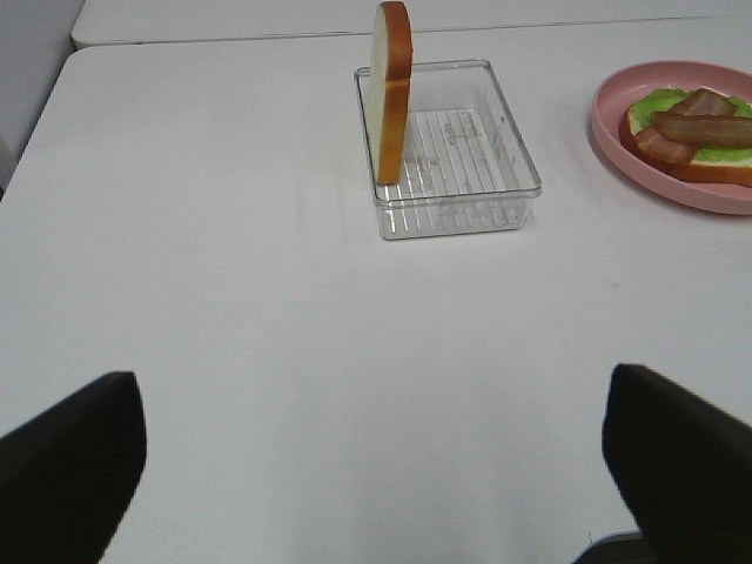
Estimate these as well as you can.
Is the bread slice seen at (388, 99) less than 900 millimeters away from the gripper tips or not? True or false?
True
